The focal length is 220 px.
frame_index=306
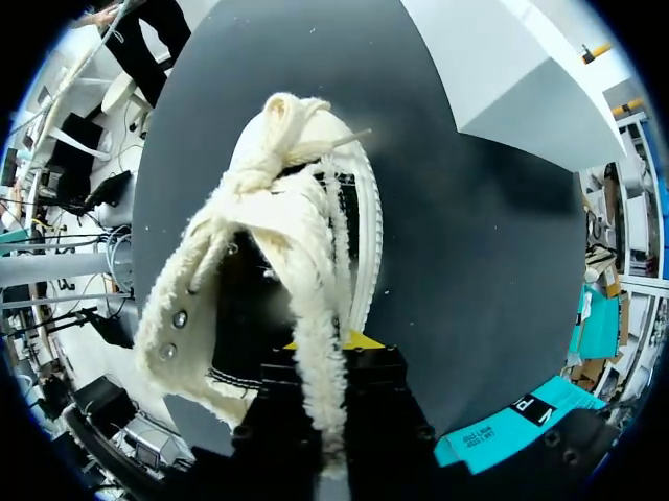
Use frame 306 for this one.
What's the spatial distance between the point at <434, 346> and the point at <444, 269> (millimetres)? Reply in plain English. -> ~74 mm
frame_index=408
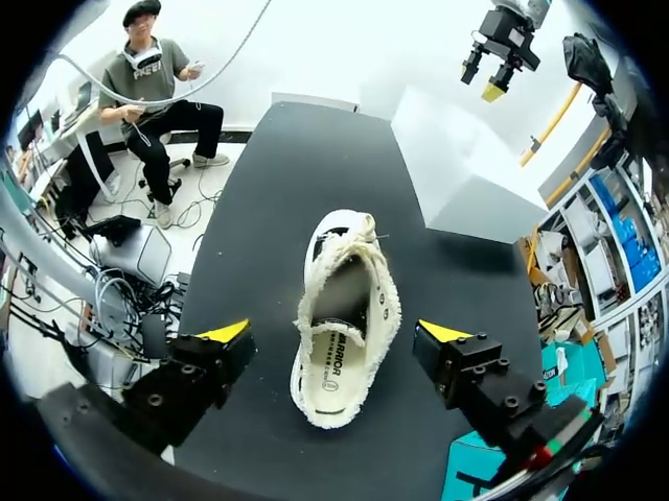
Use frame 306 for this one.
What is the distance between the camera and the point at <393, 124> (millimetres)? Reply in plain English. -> The depth is 176 mm.
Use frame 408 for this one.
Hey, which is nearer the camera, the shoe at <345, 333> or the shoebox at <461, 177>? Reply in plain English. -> The shoe, by the look of it.
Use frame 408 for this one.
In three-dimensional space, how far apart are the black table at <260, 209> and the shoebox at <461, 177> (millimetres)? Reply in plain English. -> Approximately 309 mm.
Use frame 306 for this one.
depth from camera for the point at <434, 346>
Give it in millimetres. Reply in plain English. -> About 181 mm.
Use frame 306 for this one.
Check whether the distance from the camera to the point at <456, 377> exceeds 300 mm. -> no
